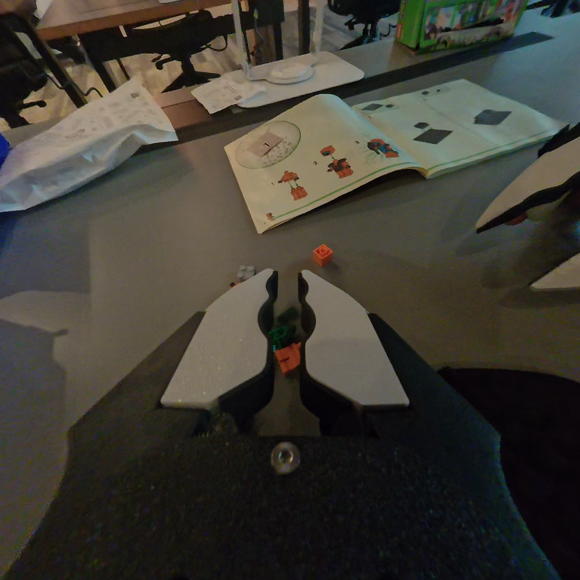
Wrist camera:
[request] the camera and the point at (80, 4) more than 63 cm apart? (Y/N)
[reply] Y
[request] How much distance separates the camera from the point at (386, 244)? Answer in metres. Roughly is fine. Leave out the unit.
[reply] 0.22
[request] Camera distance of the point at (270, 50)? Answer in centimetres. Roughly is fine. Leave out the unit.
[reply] 162
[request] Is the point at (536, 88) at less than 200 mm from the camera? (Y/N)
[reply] N
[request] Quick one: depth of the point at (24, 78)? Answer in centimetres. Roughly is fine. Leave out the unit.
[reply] 127
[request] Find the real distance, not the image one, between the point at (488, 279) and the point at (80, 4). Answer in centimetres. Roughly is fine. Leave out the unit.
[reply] 207
